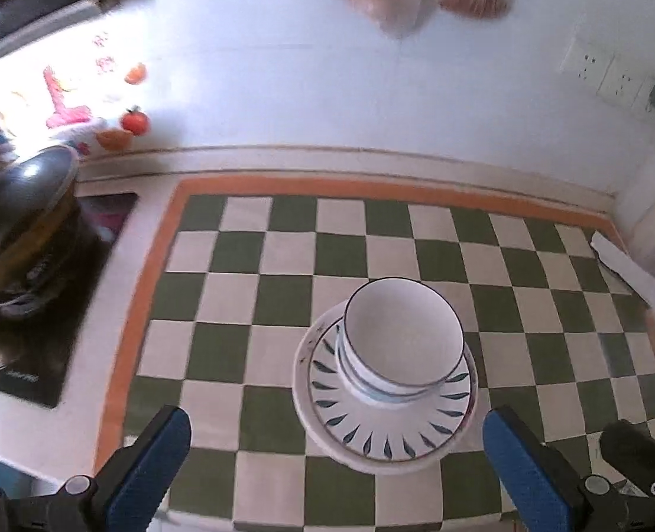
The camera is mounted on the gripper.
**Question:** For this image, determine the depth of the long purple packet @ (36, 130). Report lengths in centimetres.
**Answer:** long purple packet not visible

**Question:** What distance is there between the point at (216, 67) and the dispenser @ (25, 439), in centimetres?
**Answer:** dispenser not found

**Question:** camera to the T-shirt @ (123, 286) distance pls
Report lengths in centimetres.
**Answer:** not in the image

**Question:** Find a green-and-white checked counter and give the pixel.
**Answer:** (236, 309)

